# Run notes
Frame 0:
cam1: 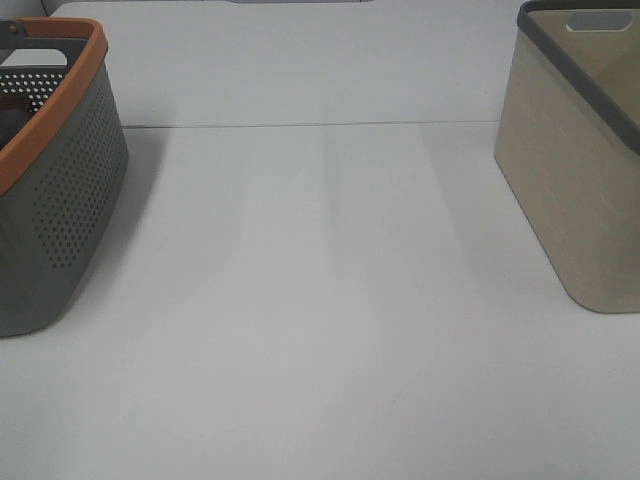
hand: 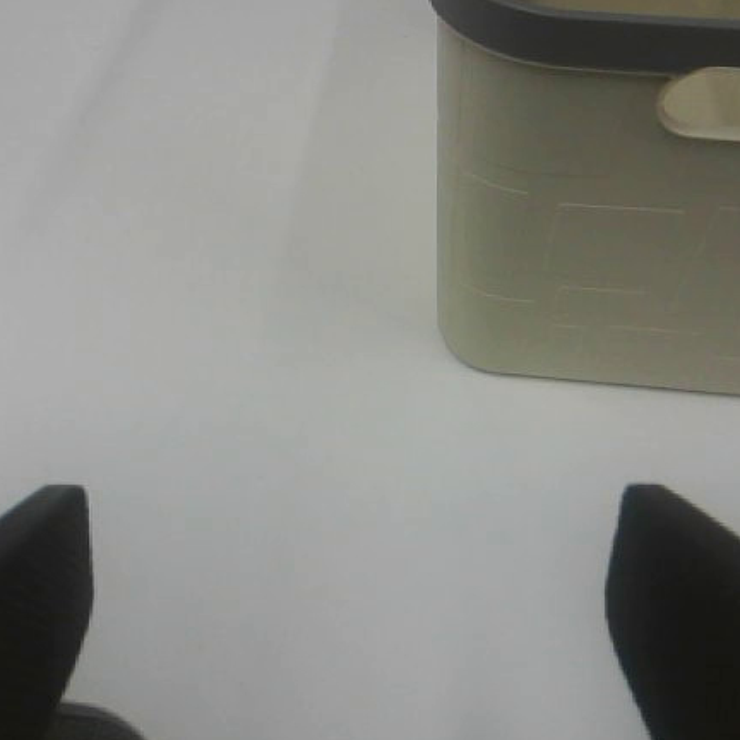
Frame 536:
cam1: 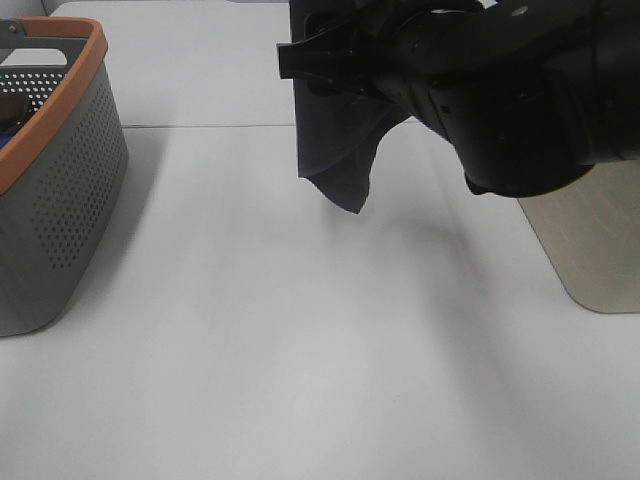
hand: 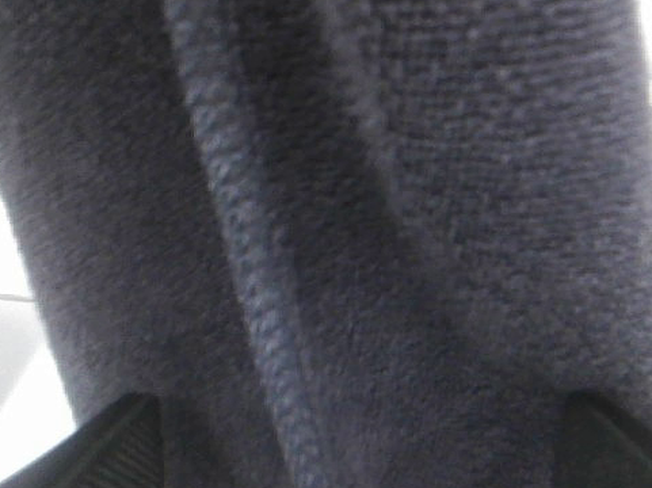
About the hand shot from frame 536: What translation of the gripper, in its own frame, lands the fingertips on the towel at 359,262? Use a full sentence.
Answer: Reaching the towel at 359,262 means the fingers travel 0 mm to the left, 33 mm up and 3 mm forward.
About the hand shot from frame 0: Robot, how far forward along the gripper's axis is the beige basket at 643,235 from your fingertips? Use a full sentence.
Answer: Depth-wise, along the approach, the beige basket at 643,235 lies in front of the fingers by 225 mm.
